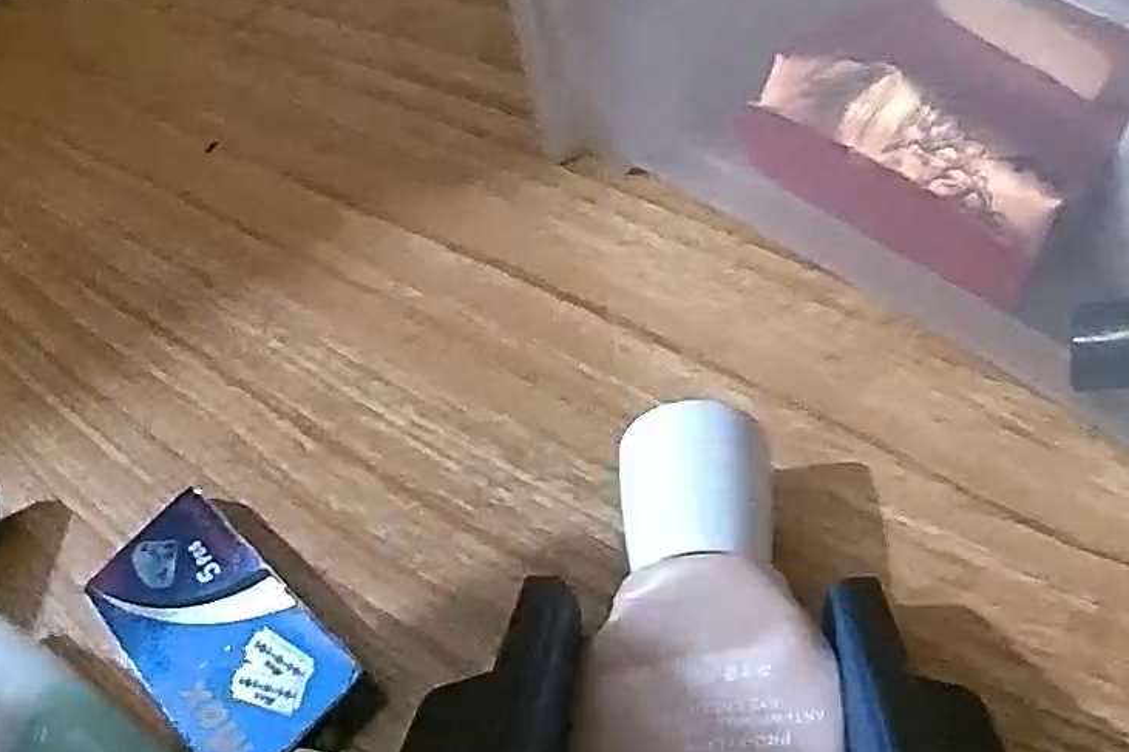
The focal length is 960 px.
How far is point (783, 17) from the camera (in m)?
0.126
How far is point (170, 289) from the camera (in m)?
0.175
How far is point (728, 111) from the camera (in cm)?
15.0
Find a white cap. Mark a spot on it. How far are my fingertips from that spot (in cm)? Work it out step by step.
Where the fingertips would meet: pixel (699, 638), depth ~ 12.9 cm
White cap: pixel (695, 459), depth ~ 12.5 cm
Forward = object depth - fingertip depth = 12.5 - 12.9 = -0.4 cm
Right of the fingertips ~ 0.0 cm
Down from the fingertips ~ -2.5 cm
Distance = sqrt(forward**2 + right**2 + down**2) = sqrt((-0.4)**2 + 0.0**2 + (-2.5)**2) = 2.5 cm
